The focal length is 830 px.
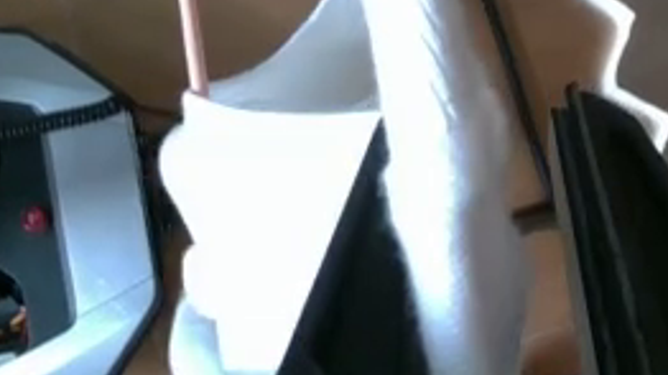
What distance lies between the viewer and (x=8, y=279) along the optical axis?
1003 mm

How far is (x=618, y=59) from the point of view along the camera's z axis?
4.272 feet

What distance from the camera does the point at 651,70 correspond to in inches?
48.92

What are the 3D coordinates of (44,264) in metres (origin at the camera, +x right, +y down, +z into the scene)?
(-0.327, 0.086, 0.984)

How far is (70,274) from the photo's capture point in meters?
0.968

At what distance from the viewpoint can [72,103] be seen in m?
0.990

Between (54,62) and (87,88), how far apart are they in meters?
0.050

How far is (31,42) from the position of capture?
1.013 meters

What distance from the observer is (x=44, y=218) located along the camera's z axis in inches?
38.71

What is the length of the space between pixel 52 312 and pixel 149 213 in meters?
0.153

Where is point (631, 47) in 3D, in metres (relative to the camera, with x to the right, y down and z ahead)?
(0.485, -0.230, 1.286)

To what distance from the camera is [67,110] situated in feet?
3.234

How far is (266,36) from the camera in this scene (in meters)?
1.298

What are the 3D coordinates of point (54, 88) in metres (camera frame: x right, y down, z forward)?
(-0.320, -0.116, 0.991)
